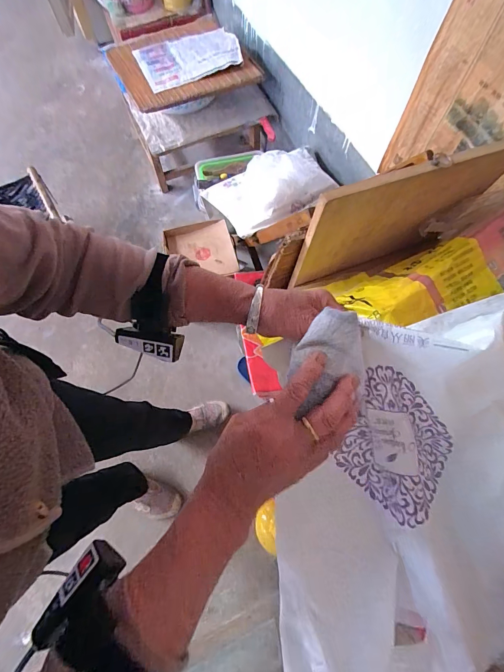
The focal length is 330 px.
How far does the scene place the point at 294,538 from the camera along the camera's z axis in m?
0.361

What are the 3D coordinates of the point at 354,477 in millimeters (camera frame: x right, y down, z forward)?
(110, 149, 374)

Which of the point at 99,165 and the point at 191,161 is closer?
the point at 191,161

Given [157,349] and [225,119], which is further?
[225,119]

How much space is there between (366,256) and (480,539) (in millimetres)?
496

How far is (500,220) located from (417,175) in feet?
0.694

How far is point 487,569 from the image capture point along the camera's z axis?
34.8cm

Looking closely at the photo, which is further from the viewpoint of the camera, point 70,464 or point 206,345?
point 206,345

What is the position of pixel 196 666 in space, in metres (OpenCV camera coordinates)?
(-0.140, 0.817, 0.906)

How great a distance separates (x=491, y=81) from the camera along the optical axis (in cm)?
54.5

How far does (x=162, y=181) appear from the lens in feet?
4.832

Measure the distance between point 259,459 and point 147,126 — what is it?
133.5 centimetres

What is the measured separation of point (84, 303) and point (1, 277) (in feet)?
0.290

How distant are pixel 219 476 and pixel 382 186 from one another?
1.373ft

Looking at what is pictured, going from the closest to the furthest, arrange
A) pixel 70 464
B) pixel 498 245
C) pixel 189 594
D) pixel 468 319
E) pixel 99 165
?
pixel 189 594 → pixel 468 319 → pixel 70 464 → pixel 498 245 → pixel 99 165

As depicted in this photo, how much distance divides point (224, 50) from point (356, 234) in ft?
3.484

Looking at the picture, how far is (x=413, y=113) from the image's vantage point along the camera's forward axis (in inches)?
27.55

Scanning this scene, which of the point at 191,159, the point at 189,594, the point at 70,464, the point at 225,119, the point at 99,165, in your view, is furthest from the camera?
the point at 99,165

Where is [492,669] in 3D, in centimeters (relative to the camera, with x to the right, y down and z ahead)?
(22.3, 30.6, 34.0)

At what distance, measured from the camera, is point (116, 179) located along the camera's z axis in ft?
5.202

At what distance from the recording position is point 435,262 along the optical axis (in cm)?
53.2

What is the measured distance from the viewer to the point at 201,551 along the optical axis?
0.902 ft

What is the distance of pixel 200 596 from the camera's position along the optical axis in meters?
0.273
